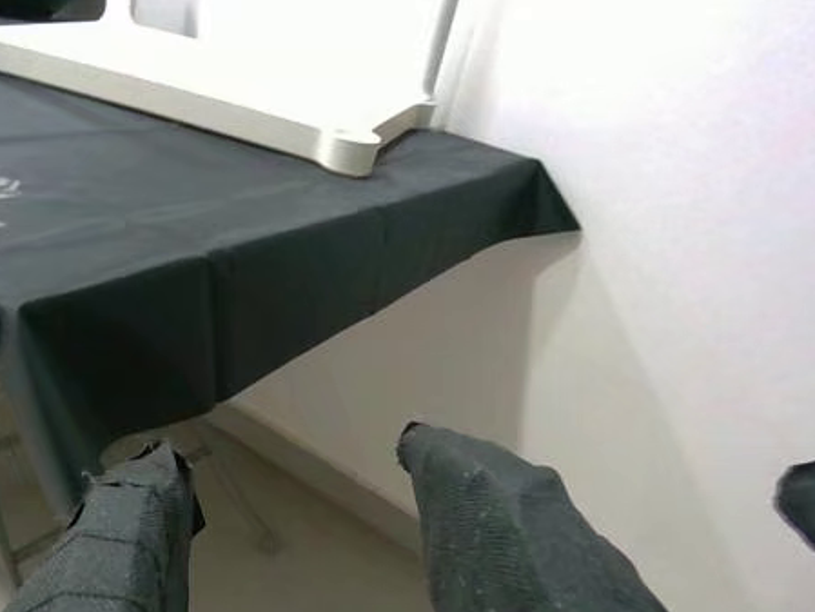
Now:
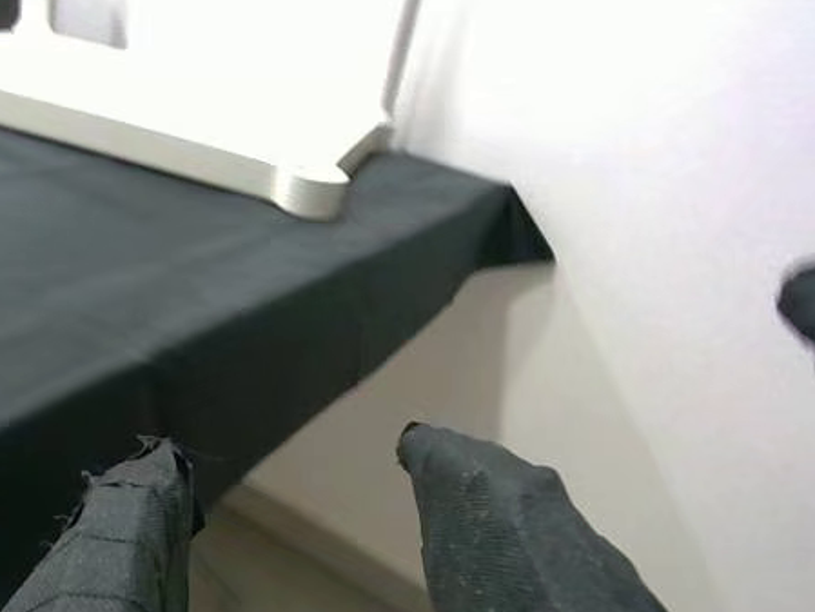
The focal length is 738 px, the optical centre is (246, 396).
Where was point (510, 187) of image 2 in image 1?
[538, 162]
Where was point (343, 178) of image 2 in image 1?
[377, 140]
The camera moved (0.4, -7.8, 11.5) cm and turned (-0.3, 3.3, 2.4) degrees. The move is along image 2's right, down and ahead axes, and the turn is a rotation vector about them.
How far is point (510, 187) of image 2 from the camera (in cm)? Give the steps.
In image 1: (538, 162)
Lens distortion: small
Corrected for the turn = (538, 162) rotated by (0.3, -3.3, -2.4) degrees = (480, 152)
Parallax in y = 152 - 187 = -35 px
Pixels from centre = 152 - 396 = -244 px
Depth = (focal length × move down - pixels from centre × move ahead) / parallax = (738 × (-7.8) - (-244) × 11.5) / (-35) = (-5756.4 - (-2806)) / (-35) = -2950.4 / (-35) = 84.3 cm
